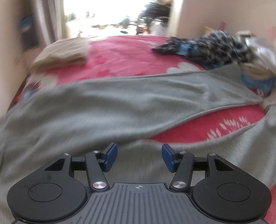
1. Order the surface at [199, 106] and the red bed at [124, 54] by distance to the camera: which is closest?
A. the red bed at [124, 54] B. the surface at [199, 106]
B
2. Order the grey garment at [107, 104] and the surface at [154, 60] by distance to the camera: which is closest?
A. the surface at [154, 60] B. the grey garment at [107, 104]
B
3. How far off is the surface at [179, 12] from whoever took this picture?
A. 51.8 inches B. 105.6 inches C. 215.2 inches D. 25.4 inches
A
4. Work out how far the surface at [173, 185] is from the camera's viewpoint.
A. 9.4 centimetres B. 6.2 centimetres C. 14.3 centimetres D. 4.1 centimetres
B
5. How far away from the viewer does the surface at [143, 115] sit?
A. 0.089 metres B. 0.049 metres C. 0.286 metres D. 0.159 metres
C
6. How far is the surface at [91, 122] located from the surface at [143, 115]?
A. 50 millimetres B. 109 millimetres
B
